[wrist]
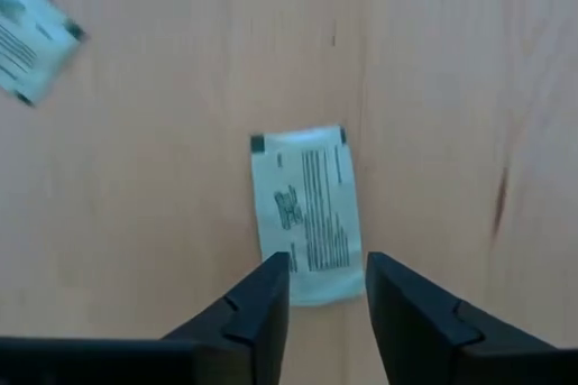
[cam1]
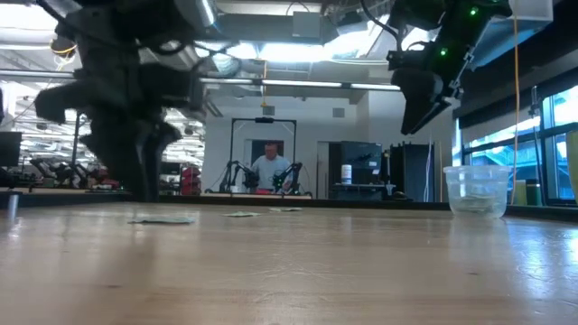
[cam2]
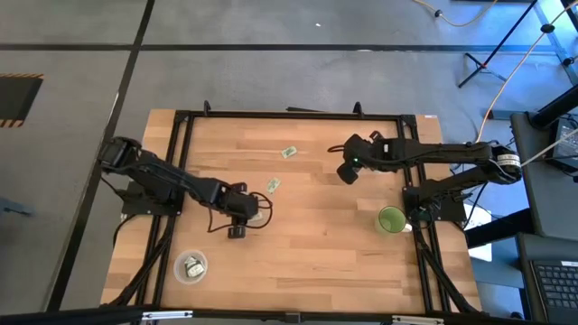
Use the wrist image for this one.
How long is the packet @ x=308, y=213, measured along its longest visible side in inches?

2.4 in.

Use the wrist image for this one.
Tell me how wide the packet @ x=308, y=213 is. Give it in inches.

1.4 in.

